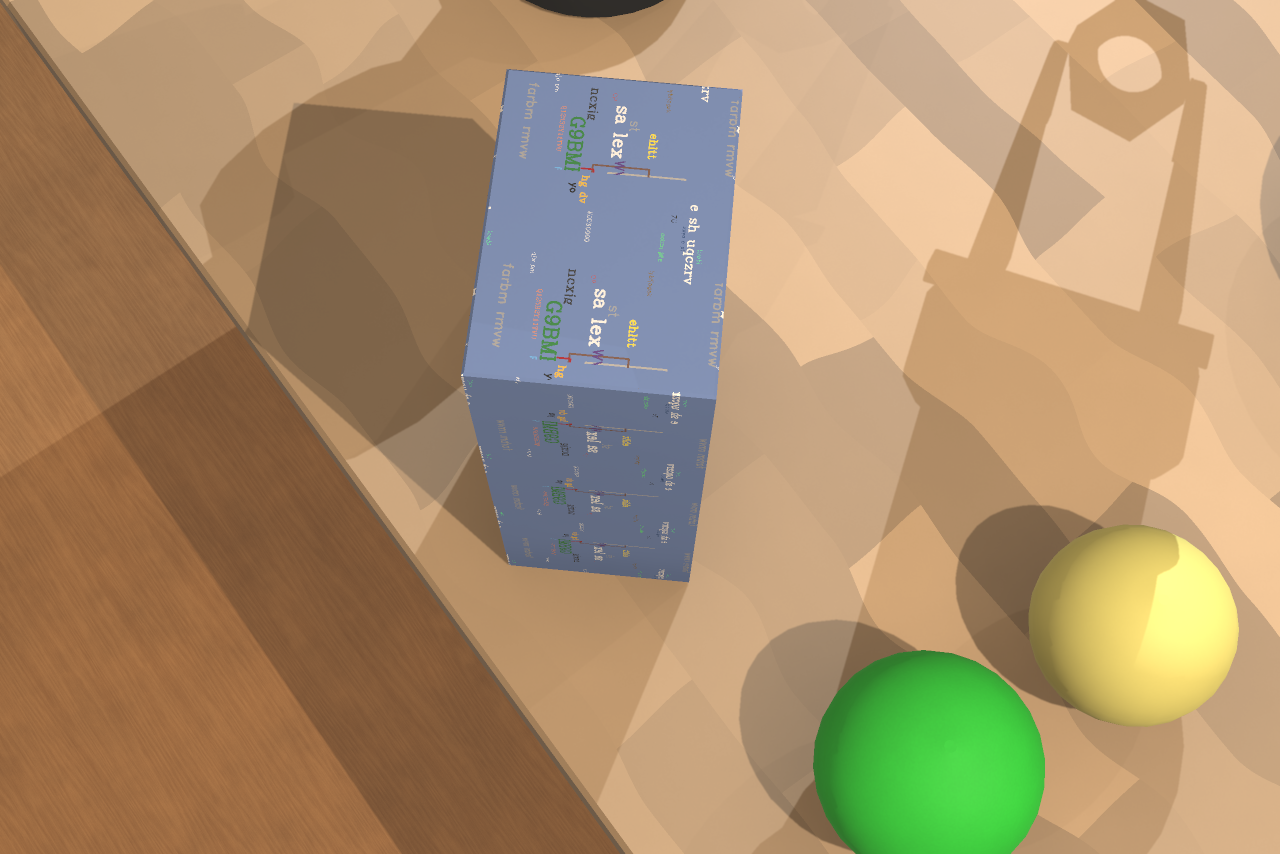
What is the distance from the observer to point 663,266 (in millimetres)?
401

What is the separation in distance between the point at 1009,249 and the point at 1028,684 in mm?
171

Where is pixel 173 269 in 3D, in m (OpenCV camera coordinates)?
(-0.387, -0.131, 1.284)

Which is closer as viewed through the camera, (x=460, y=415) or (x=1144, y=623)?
(x=1144, y=623)

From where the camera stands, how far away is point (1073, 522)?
0.56m

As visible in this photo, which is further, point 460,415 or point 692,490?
point 460,415

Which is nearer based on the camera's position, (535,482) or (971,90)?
(535,482)

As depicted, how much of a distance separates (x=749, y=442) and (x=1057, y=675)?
140 millimetres

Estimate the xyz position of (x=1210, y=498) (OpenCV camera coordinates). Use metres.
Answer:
(0.209, 0.026, 0.567)

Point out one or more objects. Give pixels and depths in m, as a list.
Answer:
- box (602, 318): 0.396 m

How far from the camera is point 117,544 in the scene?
3.936ft

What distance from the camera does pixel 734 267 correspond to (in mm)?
599

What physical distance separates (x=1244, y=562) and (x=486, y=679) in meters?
0.71

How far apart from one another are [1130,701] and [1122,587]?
37mm

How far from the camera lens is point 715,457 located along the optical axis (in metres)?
0.57

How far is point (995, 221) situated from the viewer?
0.61m

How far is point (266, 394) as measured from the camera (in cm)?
124.5

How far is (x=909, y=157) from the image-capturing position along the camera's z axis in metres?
0.62
